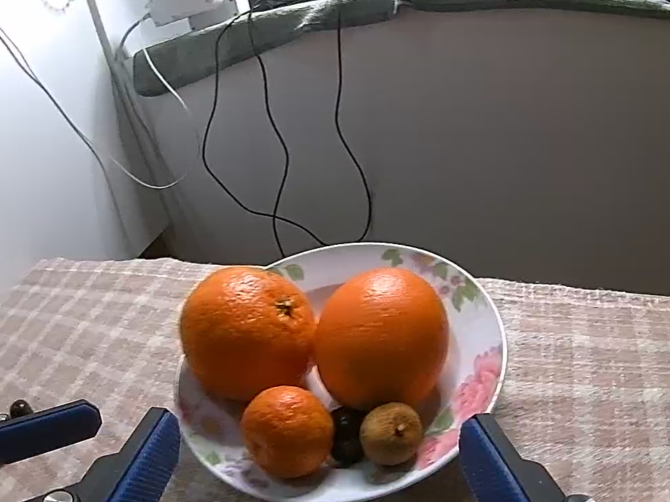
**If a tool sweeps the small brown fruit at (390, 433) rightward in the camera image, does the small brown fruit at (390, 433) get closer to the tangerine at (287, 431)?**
no

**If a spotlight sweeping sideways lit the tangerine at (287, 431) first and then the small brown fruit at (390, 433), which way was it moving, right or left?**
right

